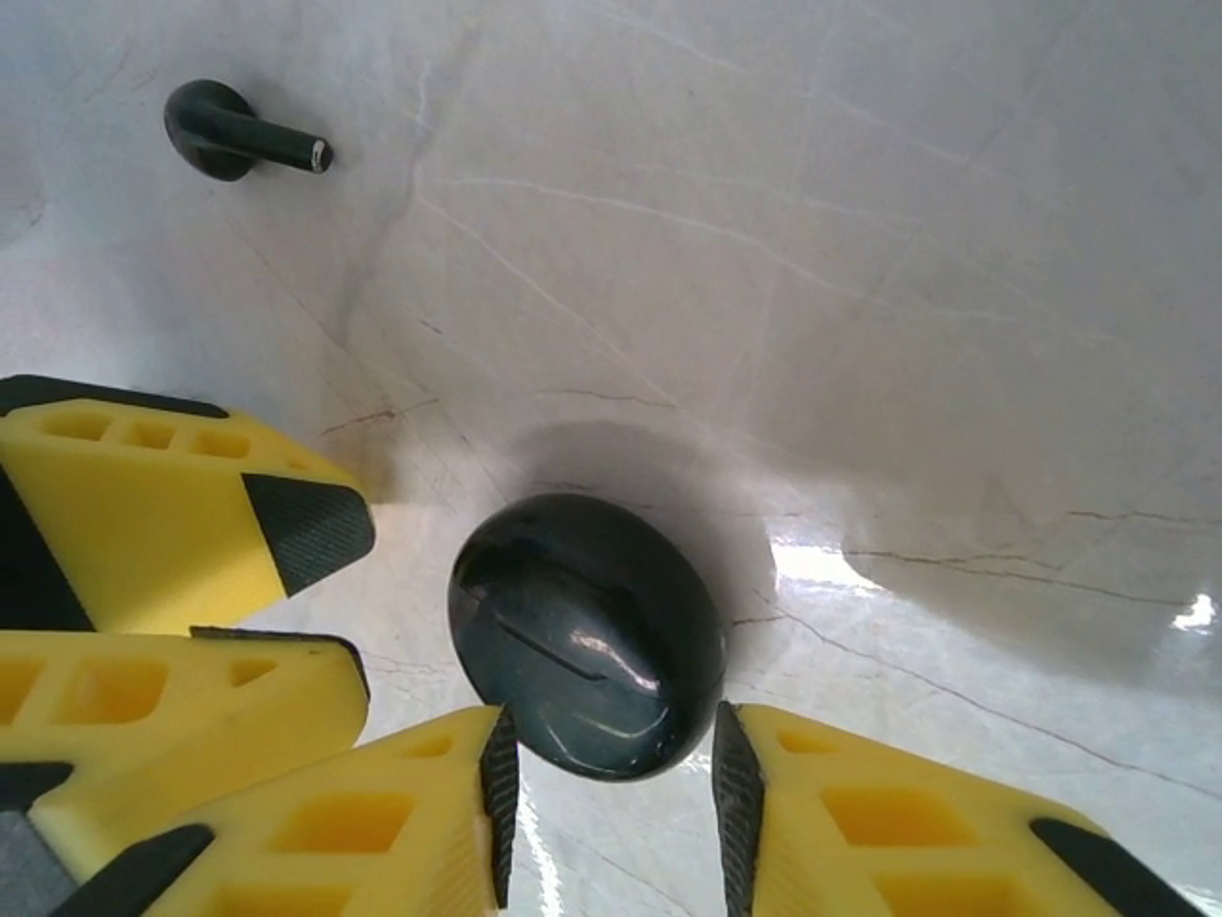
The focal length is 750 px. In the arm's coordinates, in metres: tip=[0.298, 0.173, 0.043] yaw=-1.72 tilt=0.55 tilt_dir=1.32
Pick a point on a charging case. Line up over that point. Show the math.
Charging case: at (587, 637)
Going straight down, the gripper lands at: (678, 664)
Error right in the image ≈ -0.013 m
Error up in the image ≈ 0.002 m
Image right, in the arm's axes = (cos(yaw), sin(yaw)) = (cos(-1.72), sin(-1.72)) = (-0.149, -0.989)
Image up, in the arm's axes = (-sin(yaw), cos(yaw)) = (0.989, -0.149)
Move = error right · image right + error up · image up = -0.013 · (-0.149, -0.989) + 0.002 · (0.989, -0.149) = (0.004, 0.013) m
New position = tip + move = (0.298, 0.173) + (0.004, 0.013) = (0.302, 0.186) m
Distance to move = √(0.004² + 0.013²) = 0.014 m
Lined up before the move (within 0.02 m)? 0.014 < 0.02, so yes
